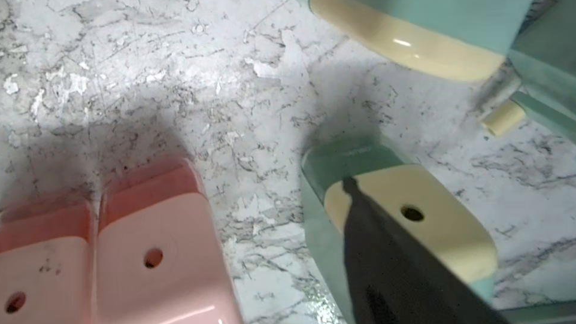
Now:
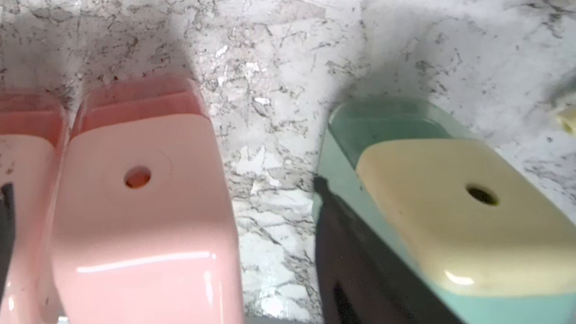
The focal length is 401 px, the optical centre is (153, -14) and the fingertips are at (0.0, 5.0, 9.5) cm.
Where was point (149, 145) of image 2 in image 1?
[158, 228]
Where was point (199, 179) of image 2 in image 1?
[198, 251]
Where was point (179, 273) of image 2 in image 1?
out of view
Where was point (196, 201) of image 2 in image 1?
[199, 269]
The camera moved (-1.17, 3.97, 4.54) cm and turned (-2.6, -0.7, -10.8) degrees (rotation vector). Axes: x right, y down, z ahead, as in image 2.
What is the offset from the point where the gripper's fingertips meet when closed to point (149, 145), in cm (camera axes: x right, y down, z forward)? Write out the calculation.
In image 1: (158, 228)
Lens distortion: small, but non-square pixels can throw off triangulation
Estimated depth ≈ 13.1 cm
Right of the camera ≈ -0.1 cm
Down from the camera ≈ 4.9 cm
Offset = (right, down, depth) - fingertips = (-0.1, 4.9, 13.1) - (0.0, 5.0, 9.5) = (-0.1, -0.1, 3.6) cm
Is that point where the fingertips would close? no
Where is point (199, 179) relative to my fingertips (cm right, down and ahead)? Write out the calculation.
In image 1: (198, 251)
Lens distortion: small, but non-square pixels can throw off triangulation
Estimated depth ≈ 11.8 cm
Right of the camera ≈ 1.3 cm
Down from the camera ≈ 5.3 cm
Offset = (right, down, depth) - fingertips = (1.3, 5.3, 11.8) - (0.0, 5.0, 9.5) = (1.3, 0.3, 2.3) cm
Is that point where the fingertips would close? no
